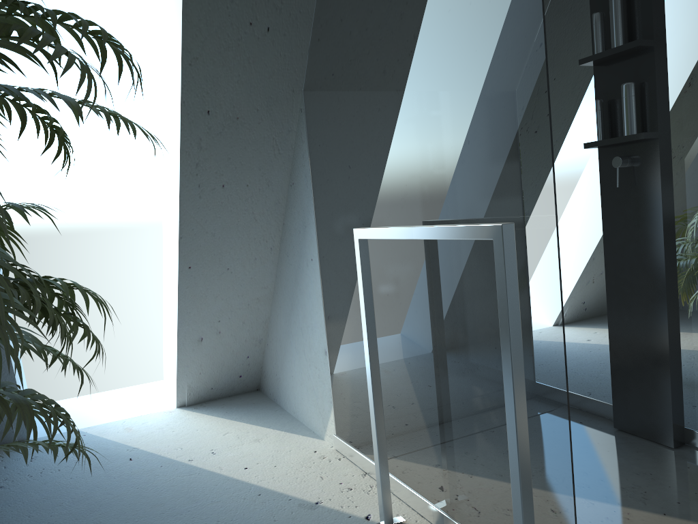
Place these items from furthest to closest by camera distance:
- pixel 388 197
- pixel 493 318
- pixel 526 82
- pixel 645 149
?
pixel 645 149 > pixel 388 197 > pixel 493 318 > pixel 526 82

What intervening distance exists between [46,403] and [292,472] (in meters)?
1.22

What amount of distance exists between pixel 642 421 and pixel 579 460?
311 millimetres

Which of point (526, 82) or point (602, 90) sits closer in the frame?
point (526, 82)

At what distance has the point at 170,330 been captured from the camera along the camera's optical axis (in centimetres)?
292

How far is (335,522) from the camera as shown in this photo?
1.79 meters

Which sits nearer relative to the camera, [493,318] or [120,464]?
[493,318]

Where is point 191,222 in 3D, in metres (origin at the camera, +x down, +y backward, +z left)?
(-0.16, -2.39, 0.62)

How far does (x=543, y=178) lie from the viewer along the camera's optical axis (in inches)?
46.5

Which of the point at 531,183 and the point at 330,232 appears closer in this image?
the point at 531,183

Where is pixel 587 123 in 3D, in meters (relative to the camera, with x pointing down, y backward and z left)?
(-0.53, -2.32, -0.91)

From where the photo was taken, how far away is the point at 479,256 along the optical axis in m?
1.39

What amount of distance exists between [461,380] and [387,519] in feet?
1.69

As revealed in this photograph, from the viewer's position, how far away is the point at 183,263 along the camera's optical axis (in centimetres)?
250

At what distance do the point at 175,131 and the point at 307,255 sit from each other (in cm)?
67

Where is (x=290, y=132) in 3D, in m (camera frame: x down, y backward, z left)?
(-0.50, -2.31, 0.23)

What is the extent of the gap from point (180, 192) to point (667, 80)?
175 centimetres

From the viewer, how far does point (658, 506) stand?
172cm

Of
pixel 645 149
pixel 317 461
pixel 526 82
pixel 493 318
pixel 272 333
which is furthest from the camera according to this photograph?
pixel 272 333

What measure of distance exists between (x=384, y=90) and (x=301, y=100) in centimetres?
63

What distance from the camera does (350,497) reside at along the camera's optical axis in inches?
76.2

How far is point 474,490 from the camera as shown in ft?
5.00

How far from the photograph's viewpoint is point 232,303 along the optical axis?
9.08 ft
